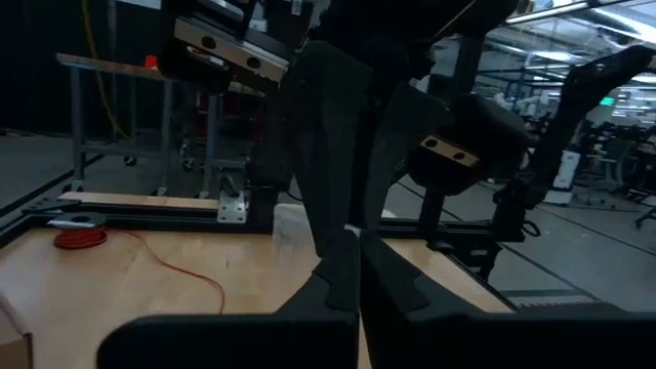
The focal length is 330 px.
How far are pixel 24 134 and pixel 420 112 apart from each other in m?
5.045

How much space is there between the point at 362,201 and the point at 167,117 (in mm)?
2618

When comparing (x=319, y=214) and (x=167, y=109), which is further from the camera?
(x=167, y=109)

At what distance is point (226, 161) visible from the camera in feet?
9.083

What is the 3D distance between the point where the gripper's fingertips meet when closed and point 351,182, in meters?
0.029

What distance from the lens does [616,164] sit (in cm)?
481.3

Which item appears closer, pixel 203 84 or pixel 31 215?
pixel 203 84

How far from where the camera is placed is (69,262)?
44.1 cm

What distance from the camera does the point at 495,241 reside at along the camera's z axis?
0.790m

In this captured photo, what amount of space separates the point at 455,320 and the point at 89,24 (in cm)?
481.2

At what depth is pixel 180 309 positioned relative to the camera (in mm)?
390

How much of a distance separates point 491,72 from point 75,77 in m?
5.086

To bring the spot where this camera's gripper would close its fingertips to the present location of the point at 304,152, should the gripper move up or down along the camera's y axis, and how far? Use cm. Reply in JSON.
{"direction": "up", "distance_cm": 3.4}

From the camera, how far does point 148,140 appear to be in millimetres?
3289

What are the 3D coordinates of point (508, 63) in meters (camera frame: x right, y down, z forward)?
(2.638, -1.835, 4.854)

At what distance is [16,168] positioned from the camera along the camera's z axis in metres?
2.774

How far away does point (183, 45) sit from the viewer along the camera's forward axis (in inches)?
6.06

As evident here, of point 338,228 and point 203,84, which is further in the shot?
point 203,84

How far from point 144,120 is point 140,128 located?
0.090m

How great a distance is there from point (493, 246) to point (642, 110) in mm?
5542

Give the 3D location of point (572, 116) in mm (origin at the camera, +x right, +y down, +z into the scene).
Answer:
(527, -154, 713)

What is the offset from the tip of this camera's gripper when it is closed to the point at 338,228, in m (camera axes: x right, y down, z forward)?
(-0.007, -0.004, 0.013)

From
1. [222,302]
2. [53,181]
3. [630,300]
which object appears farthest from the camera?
[53,181]

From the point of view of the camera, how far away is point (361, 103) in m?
0.140

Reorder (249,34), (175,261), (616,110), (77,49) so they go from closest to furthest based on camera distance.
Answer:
(249,34)
(175,261)
(77,49)
(616,110)

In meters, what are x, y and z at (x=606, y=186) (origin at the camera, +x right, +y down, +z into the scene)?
(4.129, -0.020, 4.904)

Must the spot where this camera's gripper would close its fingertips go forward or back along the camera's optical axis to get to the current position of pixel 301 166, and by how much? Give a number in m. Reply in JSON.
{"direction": "forward", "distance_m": 0.035}
